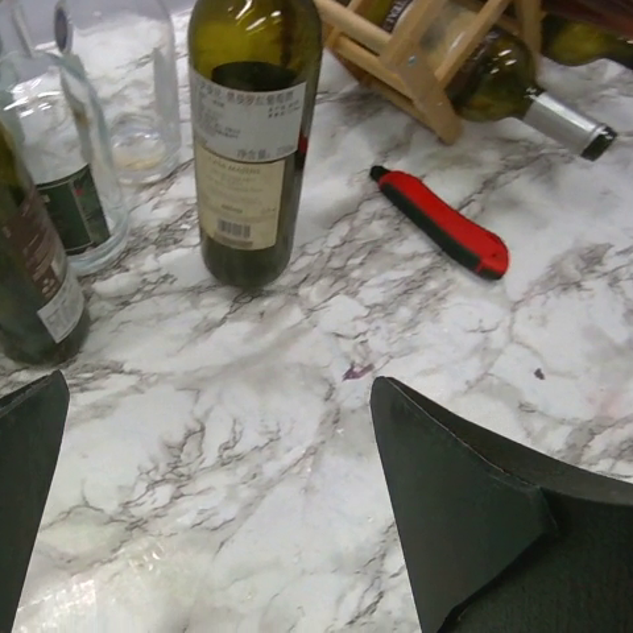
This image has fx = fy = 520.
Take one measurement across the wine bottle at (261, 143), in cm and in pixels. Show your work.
Physical size: about 6.6 cm
Opposite edges: (194, 143), (306, 143)
Size in the image = 306 - 194 = 112 px
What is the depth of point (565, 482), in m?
0.074
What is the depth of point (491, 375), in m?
0.407
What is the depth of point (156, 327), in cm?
41.7
